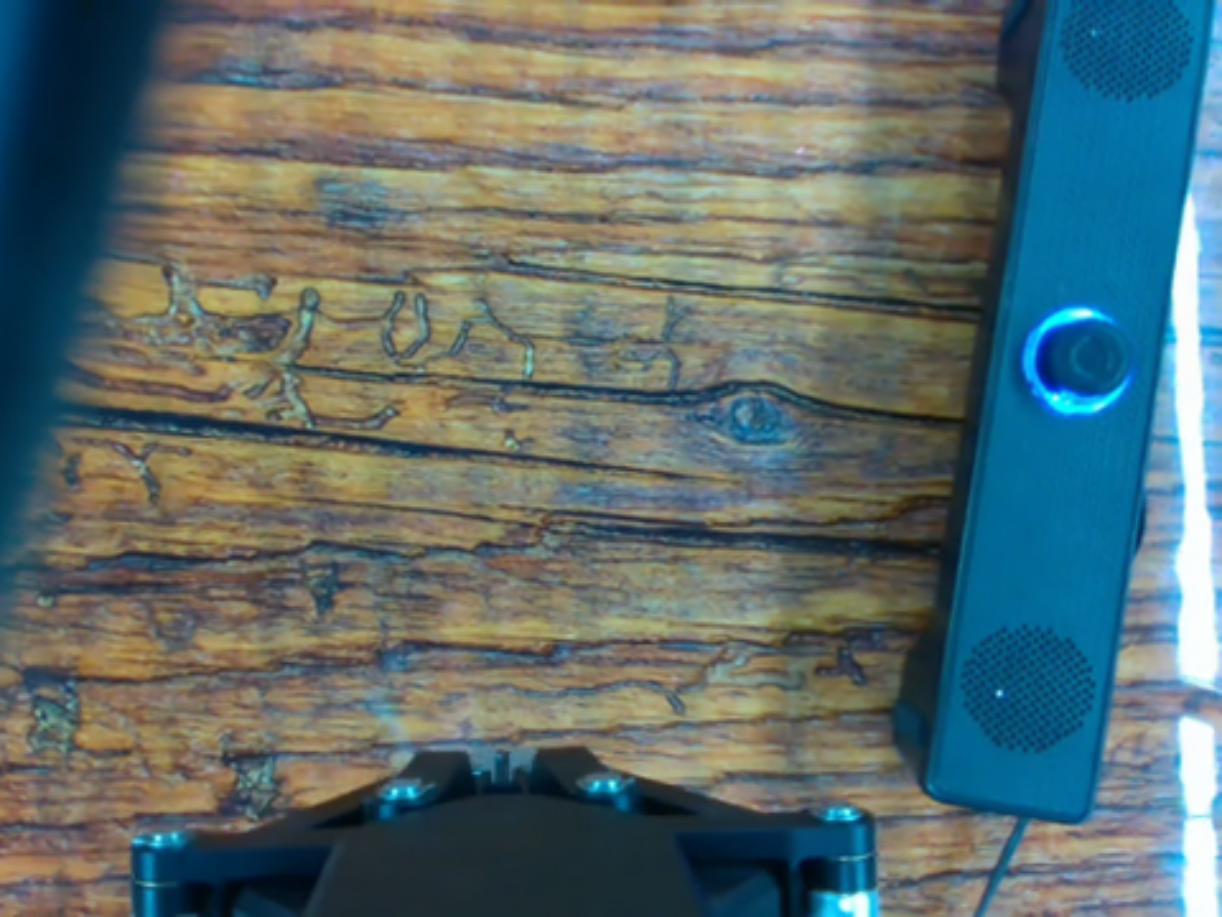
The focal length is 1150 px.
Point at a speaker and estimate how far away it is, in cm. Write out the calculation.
Location: (1006, 673)
Edges: (972, 386), (1153, 414)
Span in the image = √((1153 − 972)² + (414 − 386)²) = 183 px
True span ≈ 6.1 cm
Distance from the camera = focal length × true span / span in the image = 1150 × 6.1 / 183 = 38.3 cm
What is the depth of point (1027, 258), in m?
0.402
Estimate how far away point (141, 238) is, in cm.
43.2
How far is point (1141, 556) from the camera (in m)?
0.463
